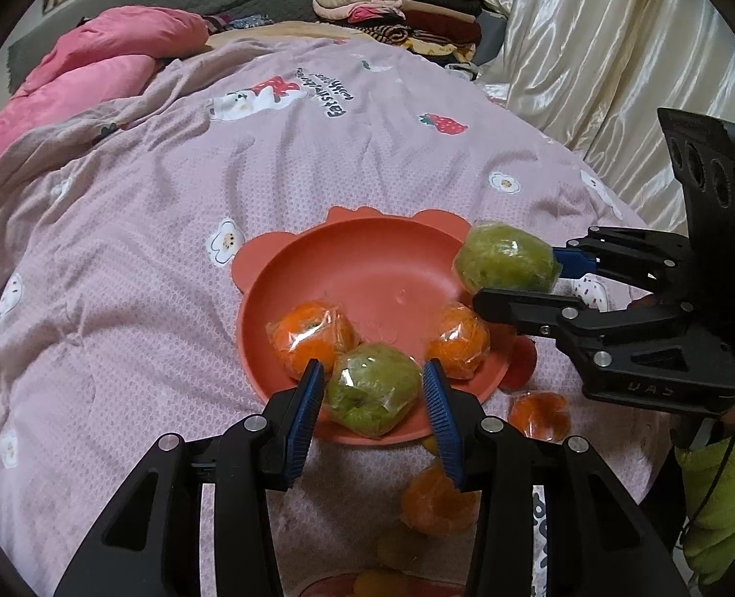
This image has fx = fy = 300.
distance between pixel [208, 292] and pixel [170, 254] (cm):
4.3
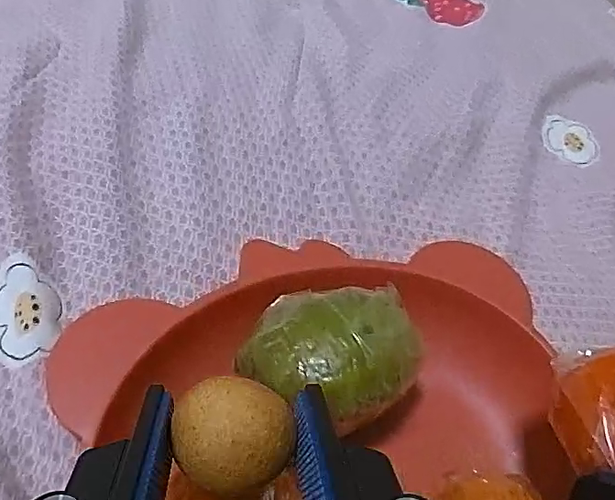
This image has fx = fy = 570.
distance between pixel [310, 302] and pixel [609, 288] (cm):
14.3
